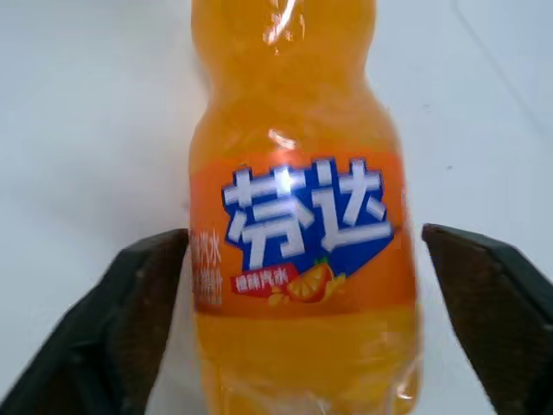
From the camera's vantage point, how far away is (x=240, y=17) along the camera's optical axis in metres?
0.086

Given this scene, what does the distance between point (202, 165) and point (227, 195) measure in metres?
0.013

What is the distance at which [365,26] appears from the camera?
0.097 m

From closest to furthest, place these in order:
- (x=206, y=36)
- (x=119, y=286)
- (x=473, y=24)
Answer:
(x=119, y=286) < (x=206, y=36) < (x=473, y=24)

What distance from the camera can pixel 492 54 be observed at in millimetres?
193

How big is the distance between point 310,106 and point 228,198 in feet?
0.094

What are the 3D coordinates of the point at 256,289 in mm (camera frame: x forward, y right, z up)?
(78, -4, -18)

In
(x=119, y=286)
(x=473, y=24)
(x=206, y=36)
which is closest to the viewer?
(x=119, y=286)

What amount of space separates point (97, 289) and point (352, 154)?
6.3 cm

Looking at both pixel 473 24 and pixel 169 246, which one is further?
pixel 473 24

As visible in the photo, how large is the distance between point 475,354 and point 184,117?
105mm

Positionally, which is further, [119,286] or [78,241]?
[78,241]

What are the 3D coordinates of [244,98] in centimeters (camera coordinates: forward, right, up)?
(8.4, -0.7, 2.7)

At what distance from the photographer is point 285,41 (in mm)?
85

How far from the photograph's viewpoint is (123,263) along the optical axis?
0.072m

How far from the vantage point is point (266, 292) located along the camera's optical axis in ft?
0.251

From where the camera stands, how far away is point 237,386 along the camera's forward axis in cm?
7.9

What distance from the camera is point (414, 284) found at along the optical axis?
0.281ft

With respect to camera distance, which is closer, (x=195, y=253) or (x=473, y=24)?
(x=195, y=253)

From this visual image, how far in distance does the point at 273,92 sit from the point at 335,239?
1.49 inches

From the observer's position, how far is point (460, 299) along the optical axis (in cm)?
8.4

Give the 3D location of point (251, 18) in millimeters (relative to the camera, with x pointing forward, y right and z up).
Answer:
(85, -5, 48)
